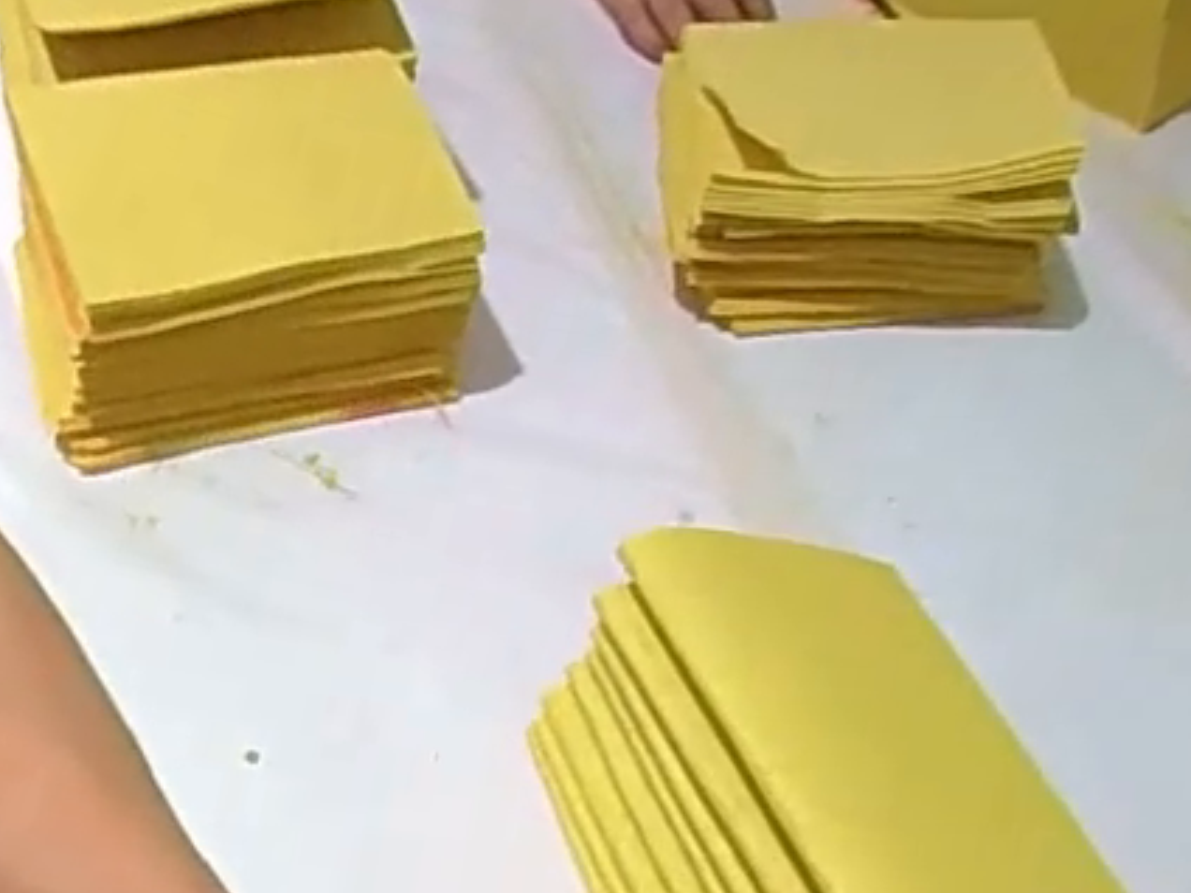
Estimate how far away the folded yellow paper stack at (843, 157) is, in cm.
73.4
